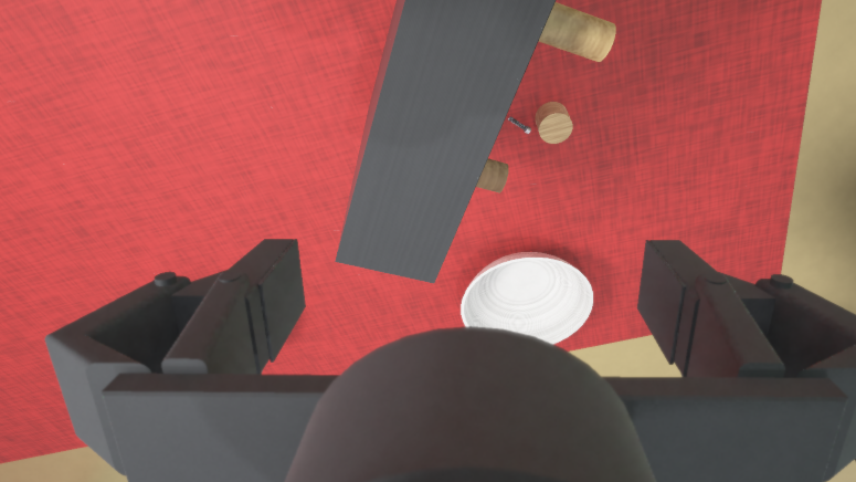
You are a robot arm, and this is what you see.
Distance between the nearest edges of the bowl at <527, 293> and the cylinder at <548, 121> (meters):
0.112 m
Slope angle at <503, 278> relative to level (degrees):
0 deg
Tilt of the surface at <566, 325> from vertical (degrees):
26 deg
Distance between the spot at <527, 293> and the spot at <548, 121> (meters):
0.218 m
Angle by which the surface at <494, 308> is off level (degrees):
42 deg
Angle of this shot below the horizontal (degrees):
51 deg
